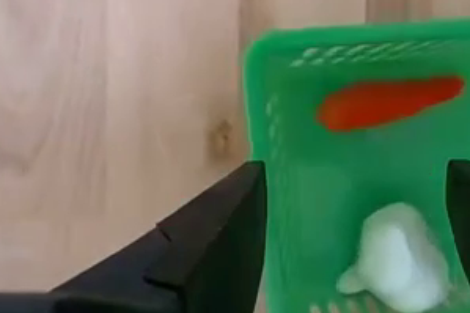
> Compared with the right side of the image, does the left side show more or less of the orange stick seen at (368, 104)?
less
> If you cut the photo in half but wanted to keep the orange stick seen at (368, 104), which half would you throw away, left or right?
left
